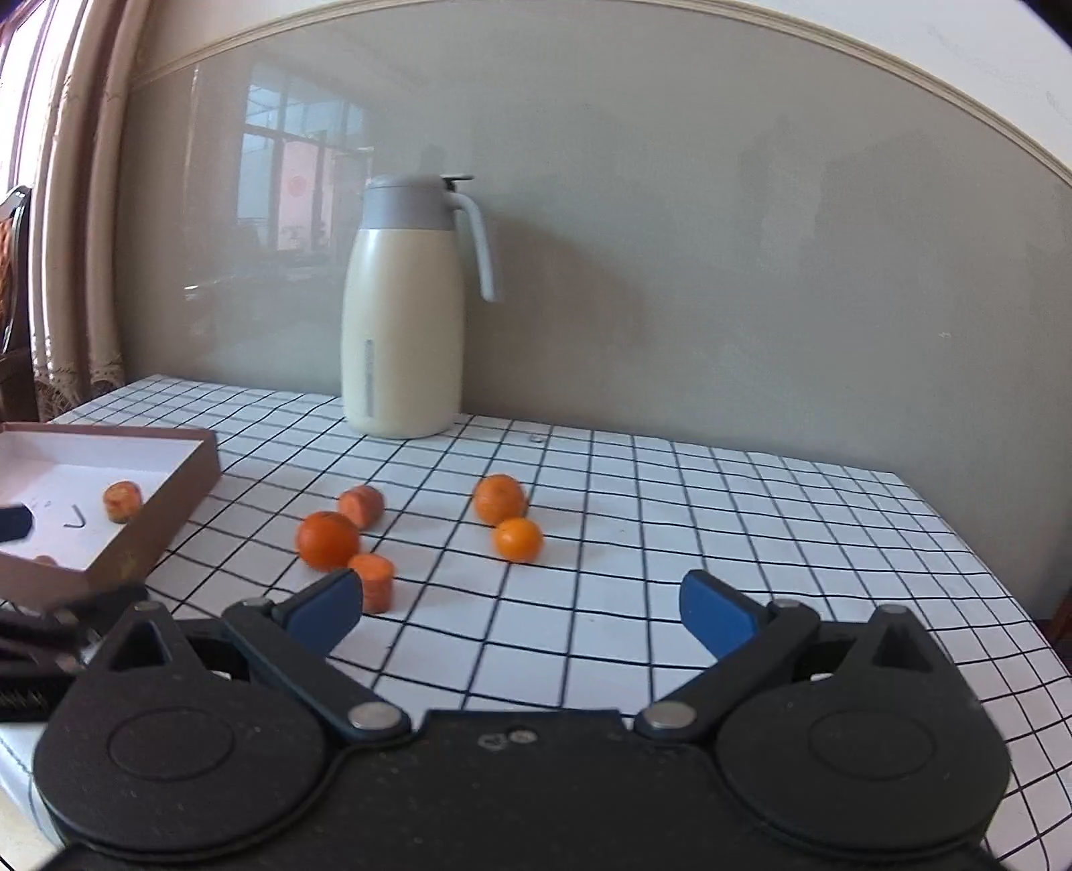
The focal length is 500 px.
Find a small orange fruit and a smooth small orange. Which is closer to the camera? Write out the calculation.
Small orange fruit: at (519, 539), depth ≈ 33.4 cm
Smooth small orange: at (496, 497), depth ≈ 37.0 cm
Compare the depths: 33.4 < 37.0
Closer: small orange fruit
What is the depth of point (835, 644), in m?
0.076
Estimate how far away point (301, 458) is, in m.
0.460
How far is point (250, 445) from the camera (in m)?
0.475
